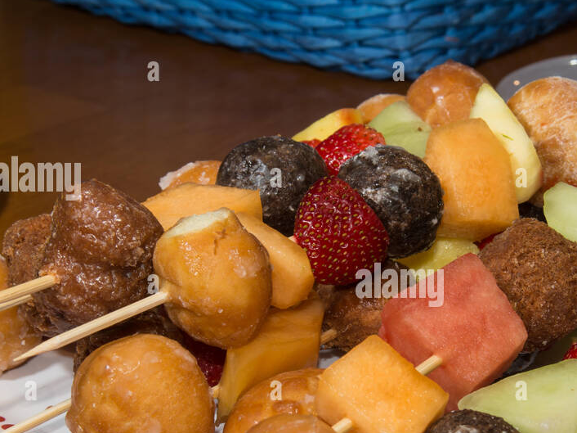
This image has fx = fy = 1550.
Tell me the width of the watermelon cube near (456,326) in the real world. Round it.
Width-wise, the watermelon cube near (456,326) comes in at 3 cm.
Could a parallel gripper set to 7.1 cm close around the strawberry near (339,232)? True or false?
true
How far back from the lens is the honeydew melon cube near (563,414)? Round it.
Seen from the camera, the honeydew melon cube near (563,414) lies at a depth of 42 cm.
